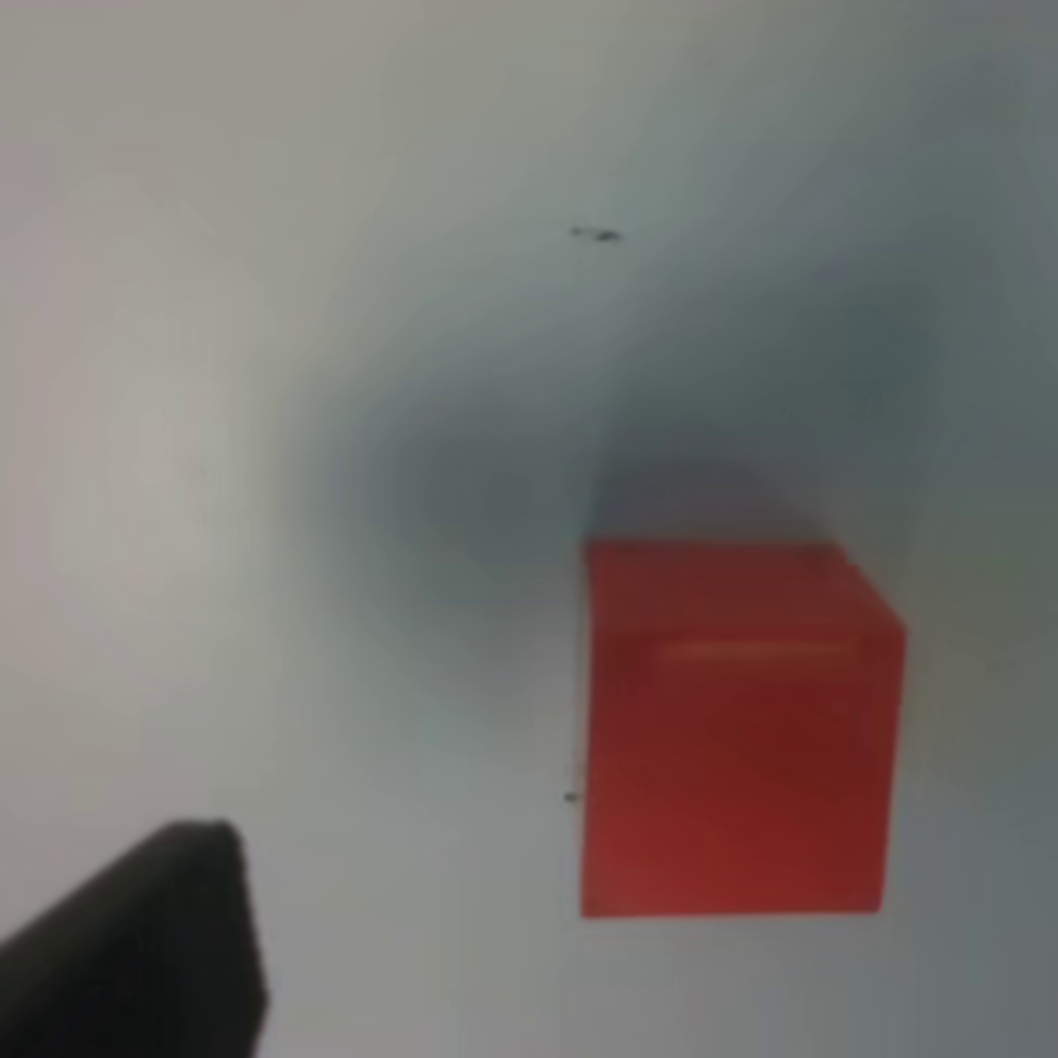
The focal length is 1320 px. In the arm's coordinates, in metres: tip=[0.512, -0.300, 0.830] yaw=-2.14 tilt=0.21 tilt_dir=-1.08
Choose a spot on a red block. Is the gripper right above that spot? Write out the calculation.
Red block: pixel (746, 660)
Going straight down, the gripper lands at: (693, 693)
Offset right in the picture ≈ 0.007 m
Offset up in the picture ≈ 0.004 m
Picture right, in the arm's axes = (cos(yaw), sin(yaw)) = (cos(-2.14), sin(-2.14)) = (-0.539, -0.842)
Picture up, in the arm's axes = (-sin(yaw), cos(yaw)) = (0.842, -0.539)
Move = offset right · picture right + offset up · picture up = 0.007 · (-0.539, -0.842) + 0.004 · (0.842, -0.539) = (0.000, -0.008) m
Target = tip + move = (0.512, -0.300) + (0.000, -0.008) = (0.512, -0.308) m
Distance to move = √(0.000² + (-0.008)²) = 0.008 m
Lined up (within 0.02 m)? 0.008 < 0.02, so yes
